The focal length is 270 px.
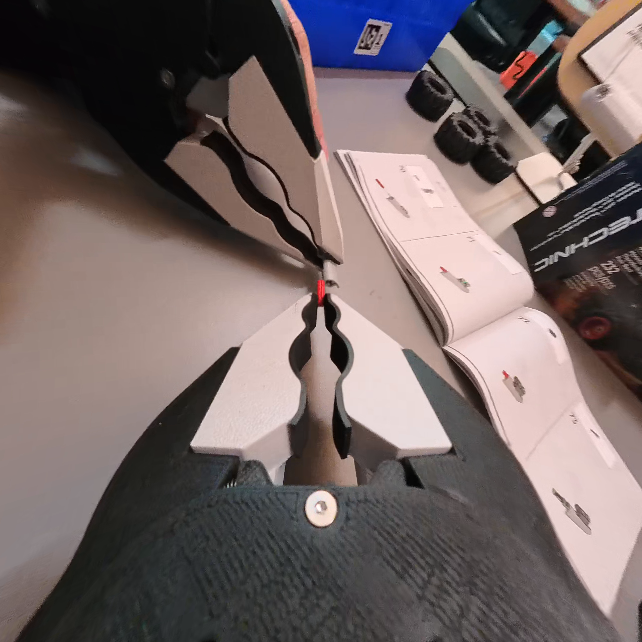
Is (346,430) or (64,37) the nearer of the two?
(346,430)

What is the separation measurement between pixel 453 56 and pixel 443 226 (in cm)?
44.8

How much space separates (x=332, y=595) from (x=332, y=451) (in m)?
0.111

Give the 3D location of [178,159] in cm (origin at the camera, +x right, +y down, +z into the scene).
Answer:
(-6.8, -7.7, 12.9)

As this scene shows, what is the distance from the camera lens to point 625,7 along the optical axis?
0.270 meters

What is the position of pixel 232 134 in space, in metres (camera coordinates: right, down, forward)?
(-0.039, -0.081, 0.117)

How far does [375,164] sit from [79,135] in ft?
0.731

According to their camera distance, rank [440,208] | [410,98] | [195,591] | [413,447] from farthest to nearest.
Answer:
[410,98]
[440,208]
[413,447]
[195,591]

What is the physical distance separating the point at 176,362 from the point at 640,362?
0.409 meters

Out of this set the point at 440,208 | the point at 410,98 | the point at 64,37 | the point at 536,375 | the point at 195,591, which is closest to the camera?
the point at 195,591

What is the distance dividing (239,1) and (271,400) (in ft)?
0.422

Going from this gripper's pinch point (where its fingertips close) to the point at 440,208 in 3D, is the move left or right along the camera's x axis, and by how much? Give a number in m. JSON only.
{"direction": "right", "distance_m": 0.120}

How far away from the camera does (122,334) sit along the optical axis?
0.130 meters

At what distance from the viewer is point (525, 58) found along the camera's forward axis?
133.9 centimetres

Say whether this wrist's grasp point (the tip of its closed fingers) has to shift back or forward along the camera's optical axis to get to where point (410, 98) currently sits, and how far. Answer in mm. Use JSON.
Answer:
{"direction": "forward", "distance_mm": 184}

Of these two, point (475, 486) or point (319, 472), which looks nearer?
point (475, 486)

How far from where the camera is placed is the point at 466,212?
0.288m

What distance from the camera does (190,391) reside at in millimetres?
78

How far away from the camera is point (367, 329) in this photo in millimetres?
104

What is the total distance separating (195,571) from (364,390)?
0.172ft

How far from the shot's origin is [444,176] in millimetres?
307

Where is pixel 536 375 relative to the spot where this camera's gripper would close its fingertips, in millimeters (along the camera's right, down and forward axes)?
(173, 58, 64)

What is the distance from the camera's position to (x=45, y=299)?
0.123m

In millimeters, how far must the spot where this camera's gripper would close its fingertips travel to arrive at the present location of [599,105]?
378

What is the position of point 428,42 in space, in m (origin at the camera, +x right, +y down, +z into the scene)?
(0.138, -0.356, 0.345)

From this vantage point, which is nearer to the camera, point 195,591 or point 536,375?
point 195,591

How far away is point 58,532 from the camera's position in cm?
9.9
